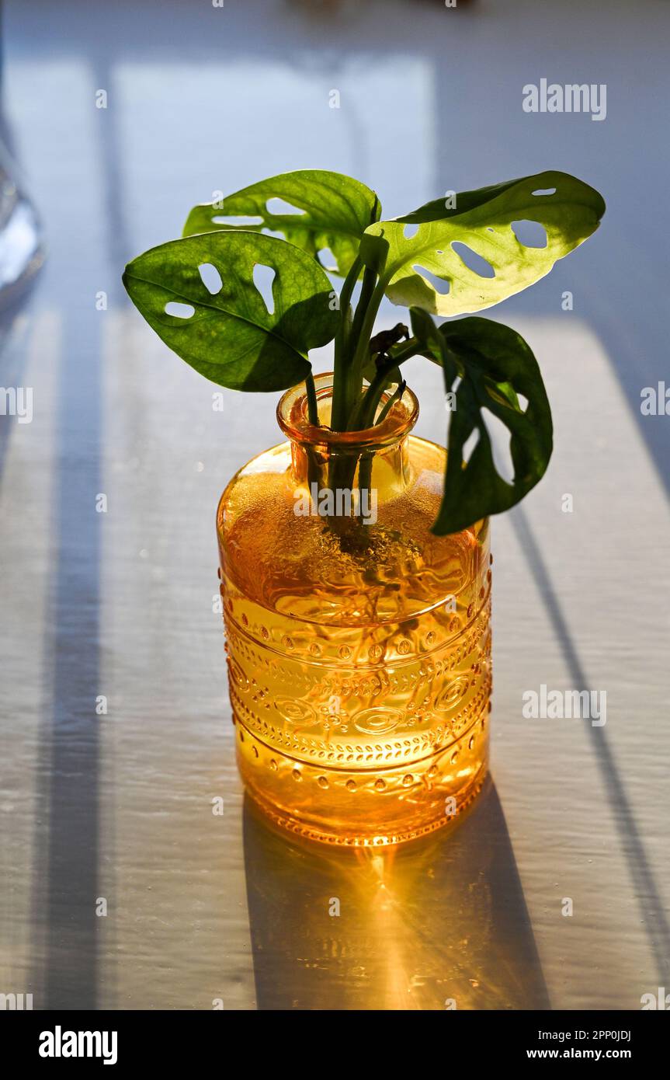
**Question:** Can you tell if the green plant stem at (343, 351) is more than 310 millimeters away from the camera?
**Answer:** yes

**Question:** Guess how far the monstera adansonii leaf at (481, 243) is from the lens. A rough figure will do.
**Answer:** Estimated at 497 millimeters.

**Question:** Quick sanity check: the bottle base more than 300 millimeters out from the camera?
**Answer:** yes

**Question:** The amber glass vase is how far from the camera? A rough figure will do.
**Answer:** 516 millimeters, roughly.

**Question:** How far away from the viewer does the bottle rim sit? A rough figure will do.
**Answer:** It's about 494 millimeters away.

**Question:** Pixel (601, 887) is how far from the bottle base at (370, 831)? A rough figure will do.
**Answer:** Estimated: 68 millimeters.

